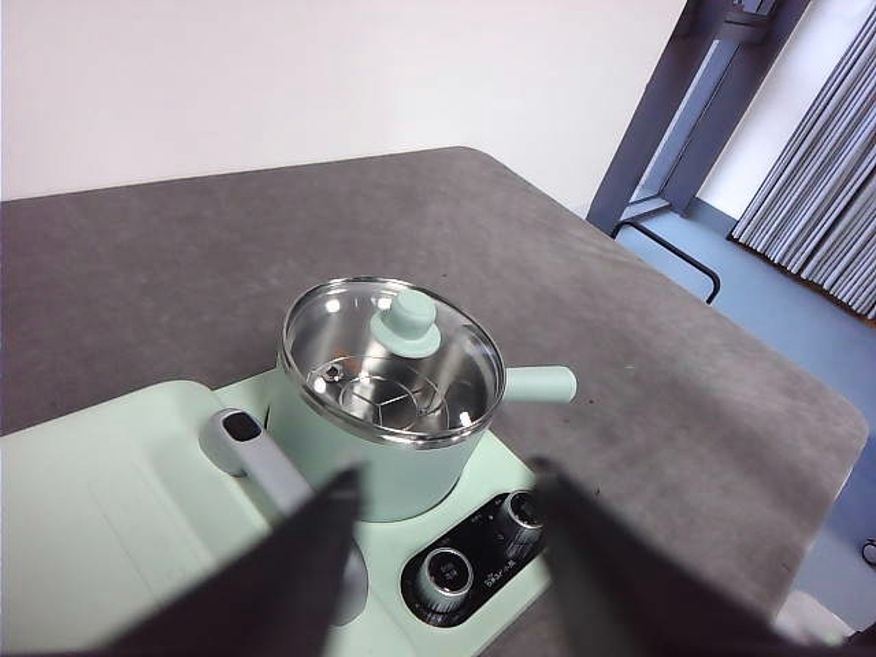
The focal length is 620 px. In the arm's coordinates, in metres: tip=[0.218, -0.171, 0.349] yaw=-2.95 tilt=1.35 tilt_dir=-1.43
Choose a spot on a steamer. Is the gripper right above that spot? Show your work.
Steamer: at (390, 371)
Going straight down, the gripper lands: below the picture
Error right in the picture ≈ 0.000 m
Error up in the picture ≈ 0.246 m
Picture right, in the arm's axes = (cos(yaw), sin(yaw)) = (cos(-2.95), sin(-2.95)) = (-0.982, -0.190)
Picture up, in the arm's axes = (-sin(yaw), cos(yaw)) = (0.190, -0.982)
Move = error right * picture right + error up * picture up = 0.000 * (-0.982, -0.190) + 0.246 * (0.190, -0.982) = (0.047, -0.242) m
Goal = tip + move = (0.218, -0.171) + (0.047, -0.242) = (0.265, -0.413) m
Distance to move = sqrt(0.047^2 + (-0.242)^2) = 0.247 m
Lined up (within 0.02 m)? 0.247 >= 0.02, so no
